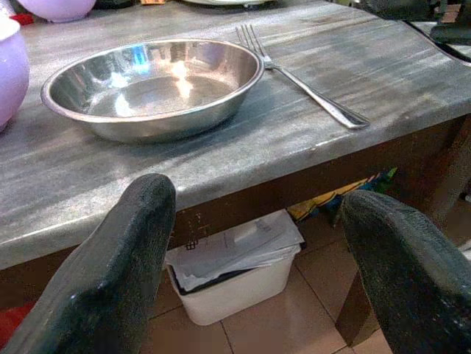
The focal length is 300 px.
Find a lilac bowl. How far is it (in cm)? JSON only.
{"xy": [13, 58], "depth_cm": 19.5}
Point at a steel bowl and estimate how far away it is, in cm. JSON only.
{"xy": [159, 90], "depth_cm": 26.1}
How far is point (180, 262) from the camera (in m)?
0.68
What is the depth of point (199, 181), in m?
0.18
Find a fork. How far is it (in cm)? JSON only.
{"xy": [354, 121], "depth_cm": 22.1}
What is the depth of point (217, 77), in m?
0.26
